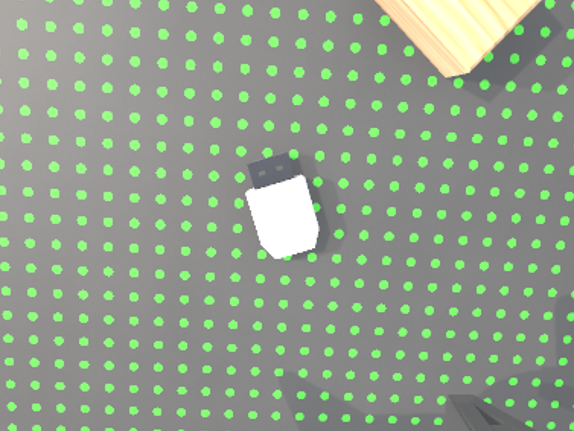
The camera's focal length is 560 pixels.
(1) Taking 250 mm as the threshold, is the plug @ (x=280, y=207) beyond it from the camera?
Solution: No.
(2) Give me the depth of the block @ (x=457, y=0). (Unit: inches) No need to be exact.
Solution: About 6 in.
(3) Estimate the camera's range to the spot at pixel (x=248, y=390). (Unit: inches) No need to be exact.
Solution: About 8 in.
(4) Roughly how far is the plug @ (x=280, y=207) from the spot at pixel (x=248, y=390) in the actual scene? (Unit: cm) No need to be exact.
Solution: About 7 cm.
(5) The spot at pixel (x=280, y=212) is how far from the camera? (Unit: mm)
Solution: About 188 mm.
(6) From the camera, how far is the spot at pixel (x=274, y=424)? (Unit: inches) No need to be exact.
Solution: About 8 in.
